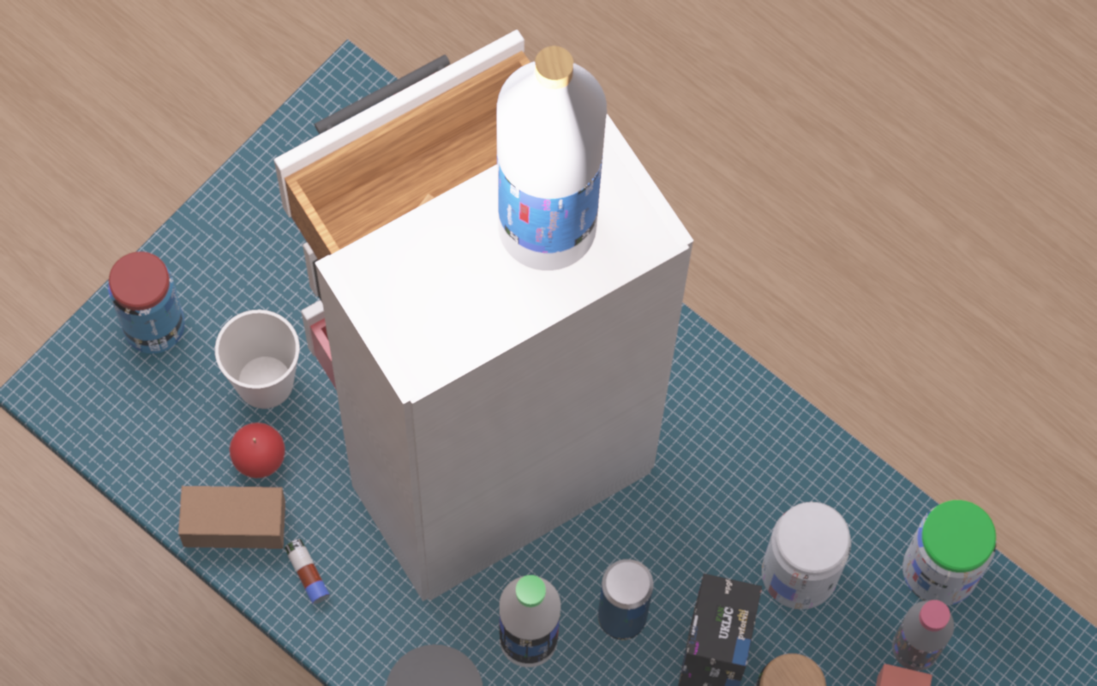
The true width of the box at 232,517 is 6 cm.
The real width of the jar at 806,556 is roughly 8 cm.
Between the box at 232,517 and the jar at 806,556, the distance is 61 cm.
The box at 232,517 appears at a camera distance of 284 cm.
Lengthwise, the box at 232,517 comes in at around 11 cm.
